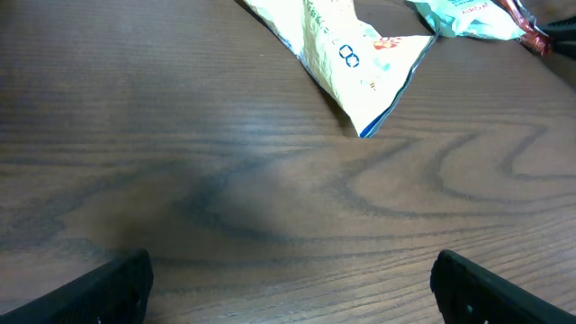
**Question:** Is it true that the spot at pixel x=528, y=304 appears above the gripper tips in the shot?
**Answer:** no

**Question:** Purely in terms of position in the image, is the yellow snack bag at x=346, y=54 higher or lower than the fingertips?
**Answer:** higher

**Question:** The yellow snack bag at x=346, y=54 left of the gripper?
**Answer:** no

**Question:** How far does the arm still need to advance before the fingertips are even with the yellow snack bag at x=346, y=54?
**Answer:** 17 cm

